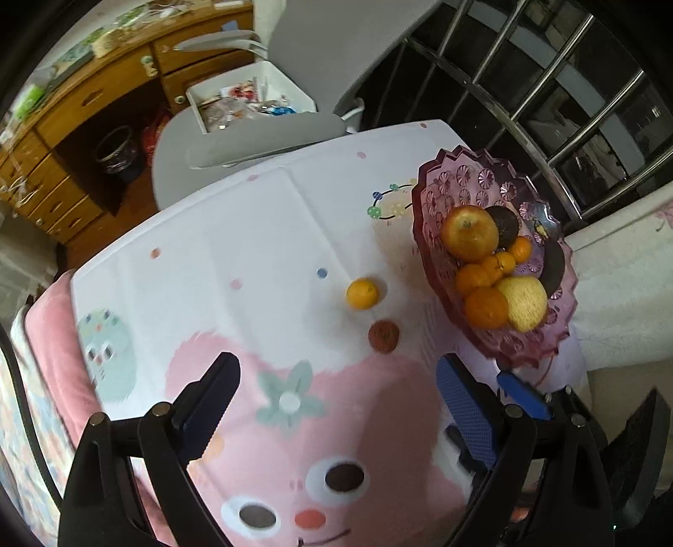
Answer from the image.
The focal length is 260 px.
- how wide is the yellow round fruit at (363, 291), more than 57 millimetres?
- Nope.
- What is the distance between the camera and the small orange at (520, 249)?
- About 278 millimetres.
